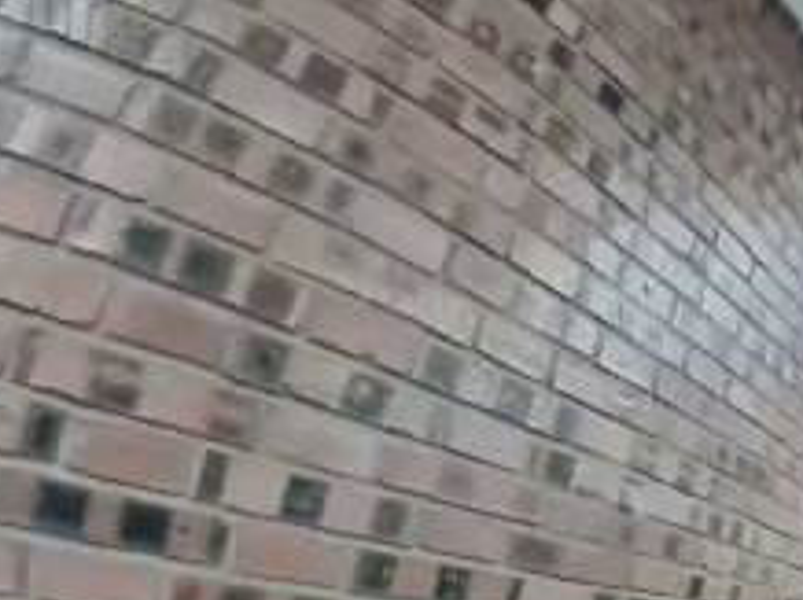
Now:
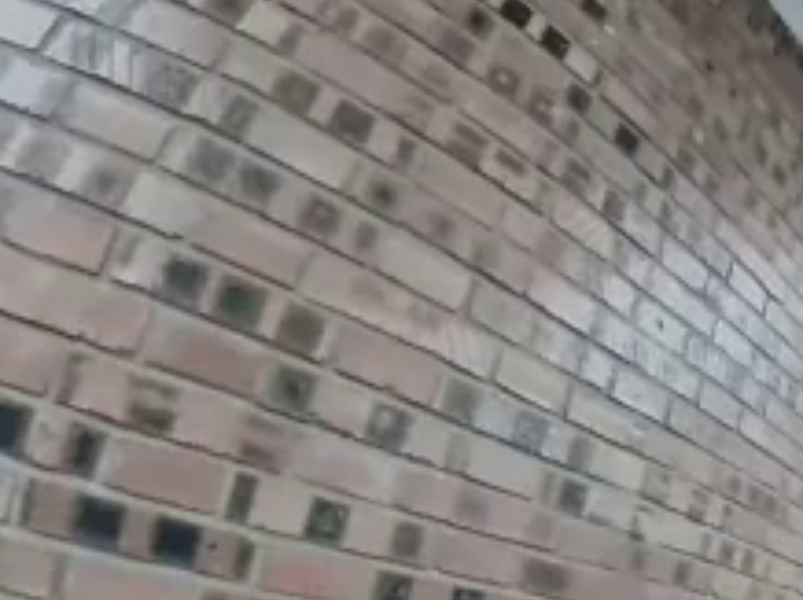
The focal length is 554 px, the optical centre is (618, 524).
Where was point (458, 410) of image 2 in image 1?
[439, 379]
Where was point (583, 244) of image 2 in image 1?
[567, 205]
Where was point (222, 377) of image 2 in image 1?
[189, 348]
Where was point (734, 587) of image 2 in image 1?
[723, 559]
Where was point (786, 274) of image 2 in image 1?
[772, 239]
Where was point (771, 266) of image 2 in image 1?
[758, 231]
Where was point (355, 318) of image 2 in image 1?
[329, 282]
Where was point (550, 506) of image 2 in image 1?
[537, 478]
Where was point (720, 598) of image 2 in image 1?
[709, 571]
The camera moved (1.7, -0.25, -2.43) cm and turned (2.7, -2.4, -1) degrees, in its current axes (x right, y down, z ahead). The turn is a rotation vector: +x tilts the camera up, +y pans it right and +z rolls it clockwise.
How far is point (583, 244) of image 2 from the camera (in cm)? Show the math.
In image 1: (567, 205)
Lens distortion: too large to triangulate
Estimated depth: about 73.2 cm
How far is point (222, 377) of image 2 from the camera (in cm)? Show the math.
In image 1: (189, 348)
Lens distortion: too large to triangulate
Estimated depth: about 47.1 cm
